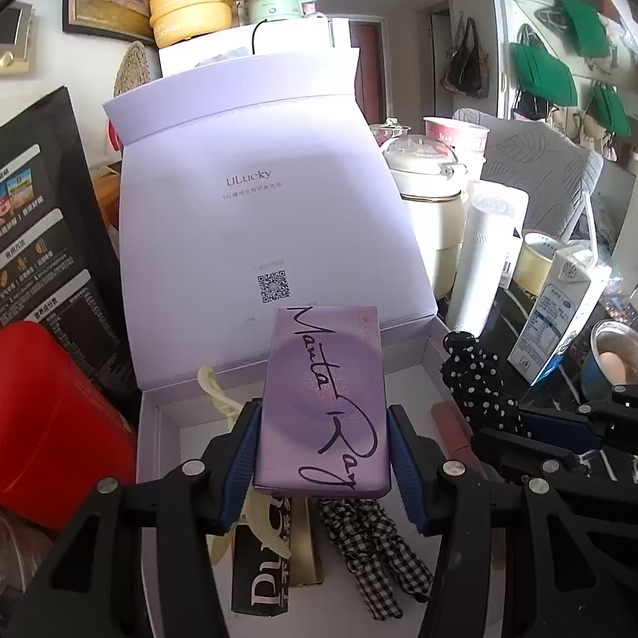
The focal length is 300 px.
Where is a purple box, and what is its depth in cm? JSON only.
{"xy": [323, 435], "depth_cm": 10.8}
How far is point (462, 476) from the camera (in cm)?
7.2
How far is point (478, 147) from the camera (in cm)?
27.9
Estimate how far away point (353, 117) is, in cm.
21.9
